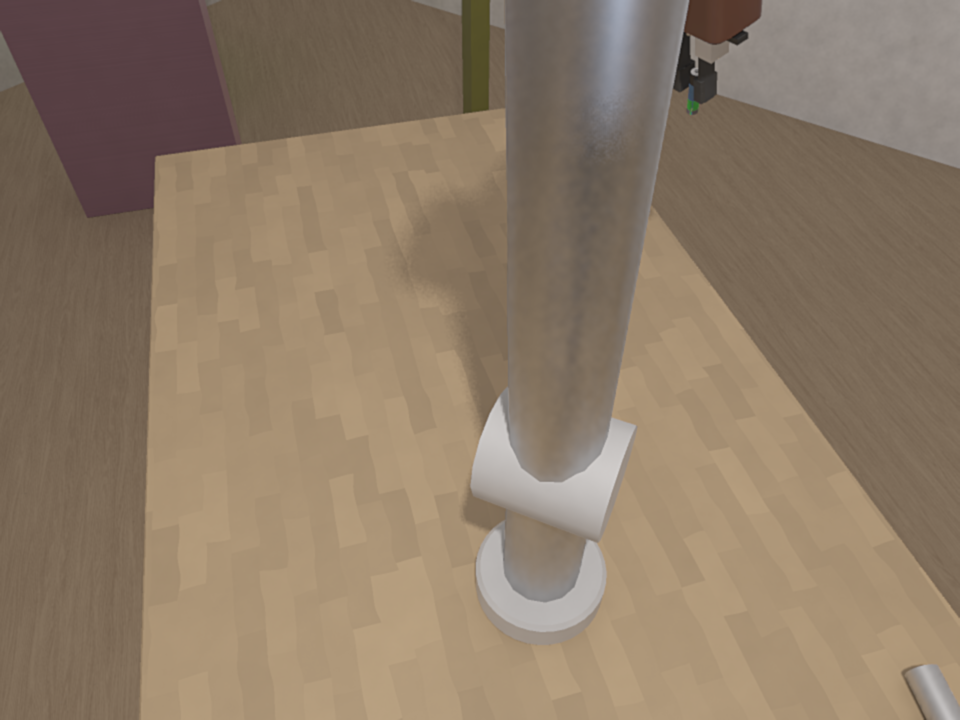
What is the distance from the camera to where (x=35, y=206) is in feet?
7.280

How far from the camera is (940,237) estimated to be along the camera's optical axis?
6.995 feet

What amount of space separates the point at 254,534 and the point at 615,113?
0.577 metres

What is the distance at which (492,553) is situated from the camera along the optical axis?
2.185 feet

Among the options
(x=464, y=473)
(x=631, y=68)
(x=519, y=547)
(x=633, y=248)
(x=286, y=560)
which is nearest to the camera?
(x=631, y=68)

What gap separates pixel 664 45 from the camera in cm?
26.6

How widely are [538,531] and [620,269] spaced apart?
26.6cm

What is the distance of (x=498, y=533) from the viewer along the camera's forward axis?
0.680 metres

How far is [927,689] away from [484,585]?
365 millimetres

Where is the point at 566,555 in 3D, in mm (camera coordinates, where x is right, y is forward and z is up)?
(68, 582, -153)

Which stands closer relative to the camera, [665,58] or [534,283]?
[665,58]

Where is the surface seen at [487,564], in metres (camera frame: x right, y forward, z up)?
(0.007, 0.659, -0.181)

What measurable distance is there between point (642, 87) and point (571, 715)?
51.2 centimetres

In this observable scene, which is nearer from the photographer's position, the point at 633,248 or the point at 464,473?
the point at 633,248

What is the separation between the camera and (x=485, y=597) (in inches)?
25.23

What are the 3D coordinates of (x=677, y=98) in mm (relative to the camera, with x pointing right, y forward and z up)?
(711, 2683, 941)

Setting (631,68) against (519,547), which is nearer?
(631,68)

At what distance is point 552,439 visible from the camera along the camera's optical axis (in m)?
0.458

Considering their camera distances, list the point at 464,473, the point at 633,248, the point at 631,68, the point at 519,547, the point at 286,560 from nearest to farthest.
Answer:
the point at 631,68 < the point at 633,248 < the point at 519,547 < the point at 286,560 < the point at 464,473

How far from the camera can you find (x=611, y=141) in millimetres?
288

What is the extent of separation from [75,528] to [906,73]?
2.584 m

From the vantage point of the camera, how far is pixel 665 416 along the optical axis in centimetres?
81.9

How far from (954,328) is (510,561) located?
173.6cm
